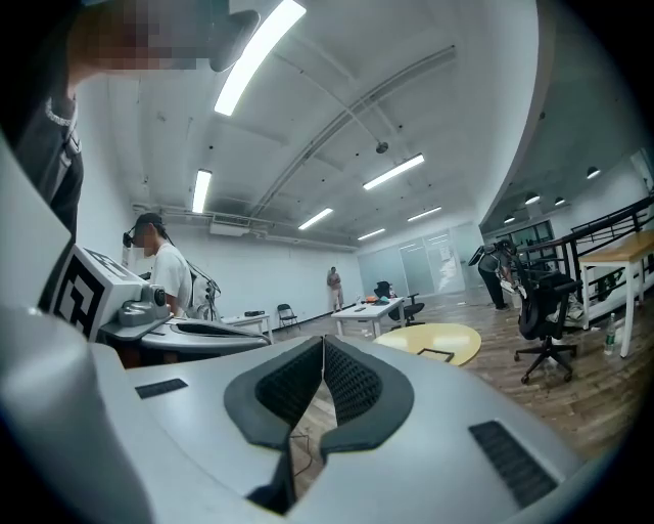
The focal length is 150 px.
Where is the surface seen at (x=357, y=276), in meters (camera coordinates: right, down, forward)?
(1.479, 0.796, 7.155)

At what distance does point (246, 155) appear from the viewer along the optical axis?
2217 millimetres

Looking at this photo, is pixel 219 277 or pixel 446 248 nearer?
pixel 219 277

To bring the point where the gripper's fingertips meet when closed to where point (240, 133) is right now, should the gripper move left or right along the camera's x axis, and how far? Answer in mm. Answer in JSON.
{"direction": "left", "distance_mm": 1279}

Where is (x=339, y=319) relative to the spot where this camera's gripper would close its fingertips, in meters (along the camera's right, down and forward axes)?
(0.174, 0.656, 1.652)

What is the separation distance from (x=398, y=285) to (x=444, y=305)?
2718mm

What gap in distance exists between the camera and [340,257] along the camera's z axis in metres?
6.737

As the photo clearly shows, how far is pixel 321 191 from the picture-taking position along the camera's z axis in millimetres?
4117

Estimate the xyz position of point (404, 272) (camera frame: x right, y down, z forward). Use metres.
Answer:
(3.289, 0.538, 6.068)

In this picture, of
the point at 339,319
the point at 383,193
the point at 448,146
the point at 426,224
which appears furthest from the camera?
the point at 426,224

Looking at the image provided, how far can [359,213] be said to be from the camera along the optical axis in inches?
230.78

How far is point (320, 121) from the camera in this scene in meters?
1.892

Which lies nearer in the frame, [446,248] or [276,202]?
[276,202]

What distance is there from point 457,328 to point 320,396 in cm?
148.4

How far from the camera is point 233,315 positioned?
141.97 inches

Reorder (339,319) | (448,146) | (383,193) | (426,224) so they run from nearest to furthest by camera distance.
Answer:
(339,319), (448,146), (383,193), (426,224)

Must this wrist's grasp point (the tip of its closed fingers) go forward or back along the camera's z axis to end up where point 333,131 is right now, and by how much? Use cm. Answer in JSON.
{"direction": "forward", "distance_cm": 197.4}

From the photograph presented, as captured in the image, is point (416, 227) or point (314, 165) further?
point (416, 227)

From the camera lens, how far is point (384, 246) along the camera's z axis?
6750mm

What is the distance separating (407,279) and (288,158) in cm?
598.5

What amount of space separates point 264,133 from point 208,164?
3.835ft

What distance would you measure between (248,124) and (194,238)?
3139 millimetres

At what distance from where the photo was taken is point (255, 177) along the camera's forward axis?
280.0 cm

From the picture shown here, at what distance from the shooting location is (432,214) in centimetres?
529.5

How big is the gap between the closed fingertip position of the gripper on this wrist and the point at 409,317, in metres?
3.182

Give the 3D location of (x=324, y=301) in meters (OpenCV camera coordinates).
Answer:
(-0.048, 1.608, 5.877)

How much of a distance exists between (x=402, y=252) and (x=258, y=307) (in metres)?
5.831
